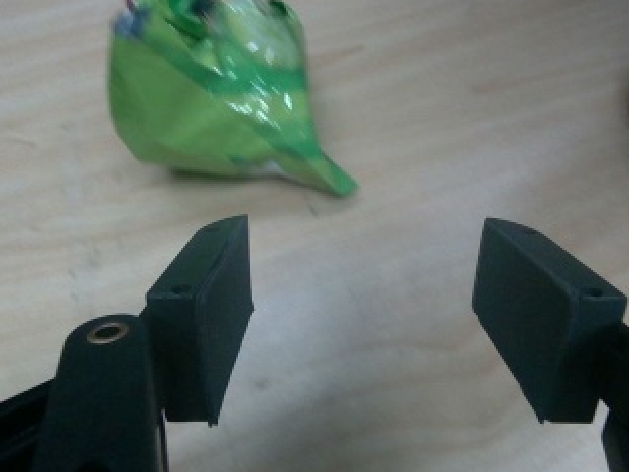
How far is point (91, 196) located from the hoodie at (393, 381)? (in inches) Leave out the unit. not visible
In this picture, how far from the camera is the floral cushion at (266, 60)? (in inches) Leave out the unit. not found
Find the crumpled green wrapper. Give the pixel, then the depth in inches. (210, 93), 5.9 in
What's the camera depth reading for point (537, 45)? (in inches) Leave out the unit. 8.7
Quick one: depth of point (99, 279)? (in inches) Leave out the unit. 6.7
